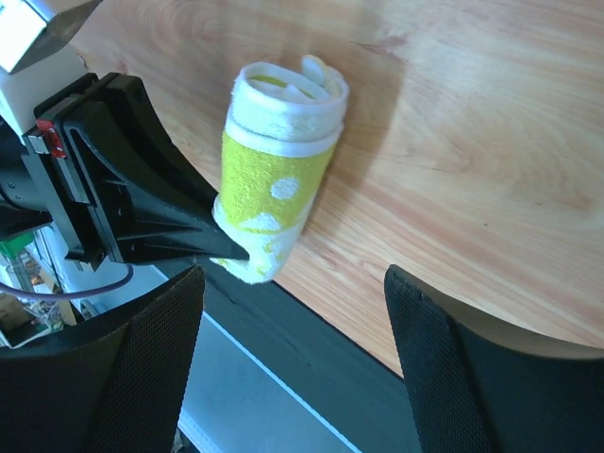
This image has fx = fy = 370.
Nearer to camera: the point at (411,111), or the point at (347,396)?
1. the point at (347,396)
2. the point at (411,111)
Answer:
2
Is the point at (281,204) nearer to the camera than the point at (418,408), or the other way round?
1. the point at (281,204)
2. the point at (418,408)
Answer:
2
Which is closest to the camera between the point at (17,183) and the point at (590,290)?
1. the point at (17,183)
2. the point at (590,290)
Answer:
2
